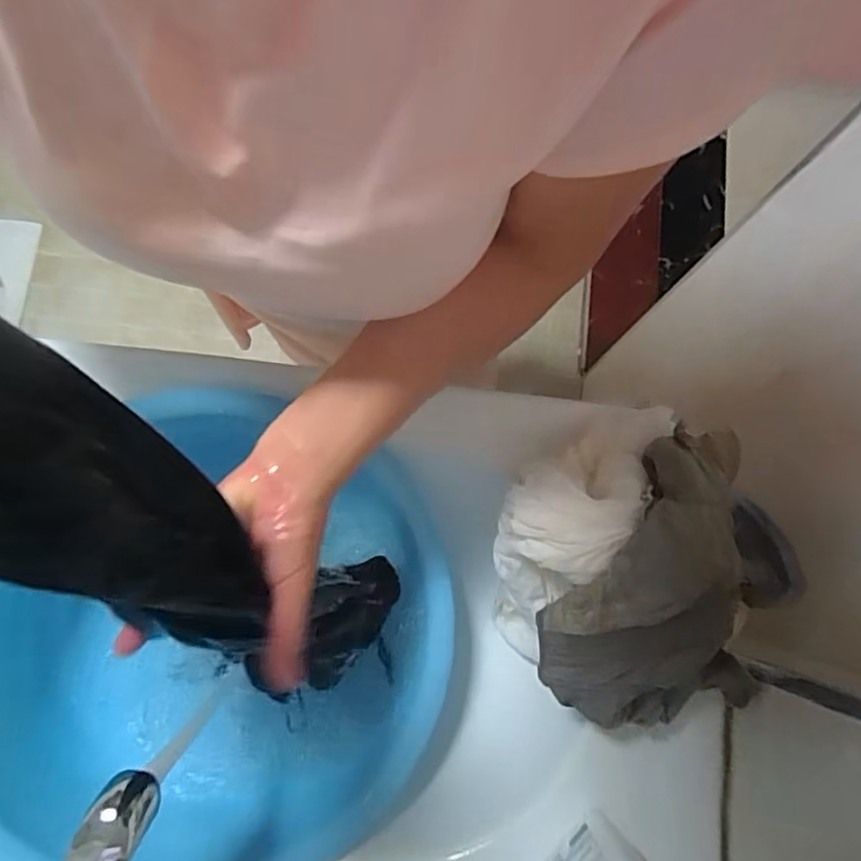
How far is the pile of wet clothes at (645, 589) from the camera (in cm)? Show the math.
Opposite edges: (596, 426), (596, 725)
True span ≈ 21.4 cm
Span in the image = 725 − 426 = 299 px
Focal length ≈ 610 px
Distance = focal length × true span / span in the image = 610 × 21.4 / 299 = 43.7 cm
